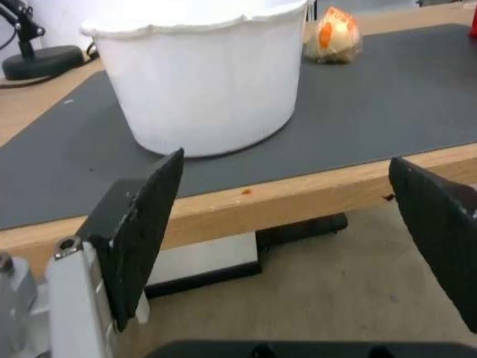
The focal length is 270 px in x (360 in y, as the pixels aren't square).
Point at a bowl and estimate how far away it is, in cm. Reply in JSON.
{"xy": [210, 88], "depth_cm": 22.6}
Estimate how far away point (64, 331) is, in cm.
6.0
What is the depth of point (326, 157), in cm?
24.8
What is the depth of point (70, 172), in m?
0.261
